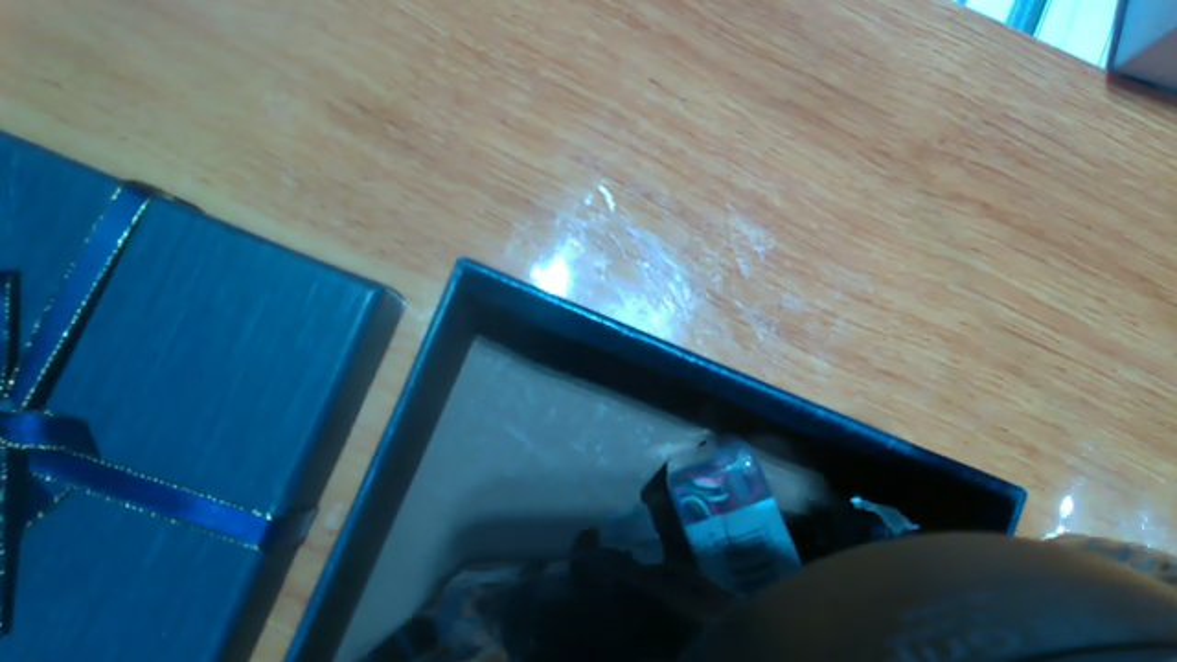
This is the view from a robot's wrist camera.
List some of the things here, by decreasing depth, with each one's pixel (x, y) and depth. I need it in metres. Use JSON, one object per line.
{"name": "open dark blue box", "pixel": [526, 416], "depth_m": 0.262}
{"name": "open dark blue box", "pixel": [219, 361], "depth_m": 0.228}
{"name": "small clear plastic package", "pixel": [736, 532], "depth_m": 0.212}

